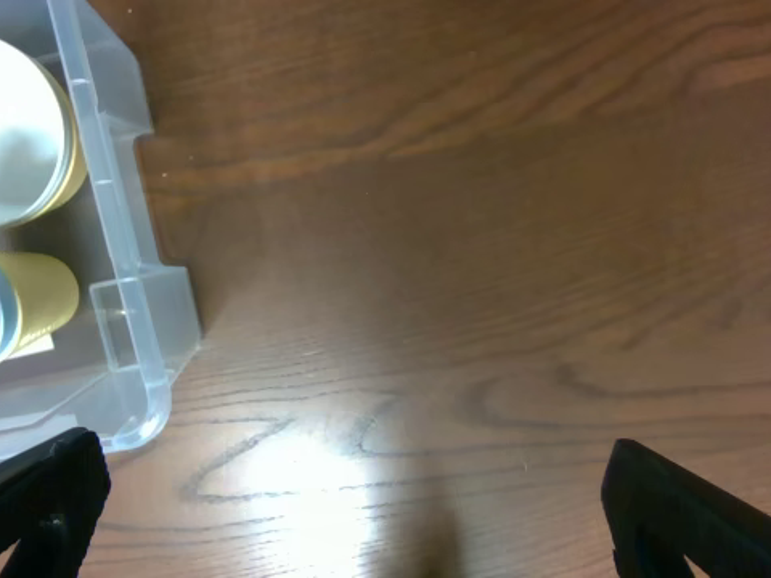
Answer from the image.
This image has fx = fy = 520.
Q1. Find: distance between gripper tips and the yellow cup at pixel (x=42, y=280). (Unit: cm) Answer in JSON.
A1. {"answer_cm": 32.4}

